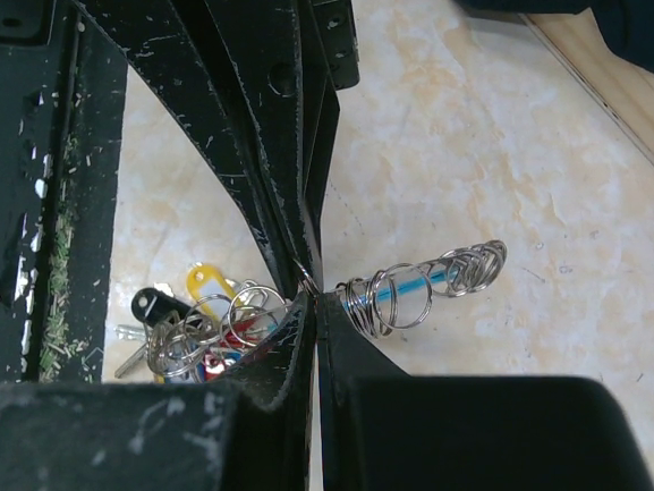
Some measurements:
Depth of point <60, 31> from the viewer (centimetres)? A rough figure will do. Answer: Somewhere near 30 cm.
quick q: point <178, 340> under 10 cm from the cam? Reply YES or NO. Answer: NO
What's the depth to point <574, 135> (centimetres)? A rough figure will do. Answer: I'd say 34 cm.
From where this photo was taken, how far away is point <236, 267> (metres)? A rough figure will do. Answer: Approximately 0.29 m.
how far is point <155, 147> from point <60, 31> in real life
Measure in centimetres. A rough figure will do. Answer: About 11 cm, straight-line.
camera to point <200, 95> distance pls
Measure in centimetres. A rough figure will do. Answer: Approximately 12 cm.
